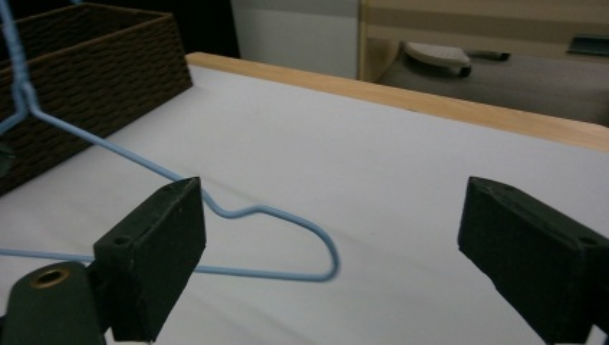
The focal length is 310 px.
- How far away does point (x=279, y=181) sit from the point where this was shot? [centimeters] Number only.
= 35.0
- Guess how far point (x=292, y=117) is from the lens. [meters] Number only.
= 0.449
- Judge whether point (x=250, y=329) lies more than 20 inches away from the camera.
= No
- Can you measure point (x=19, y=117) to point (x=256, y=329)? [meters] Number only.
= 0.369
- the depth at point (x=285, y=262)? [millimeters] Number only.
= 272
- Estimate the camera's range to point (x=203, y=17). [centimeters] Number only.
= 144.4
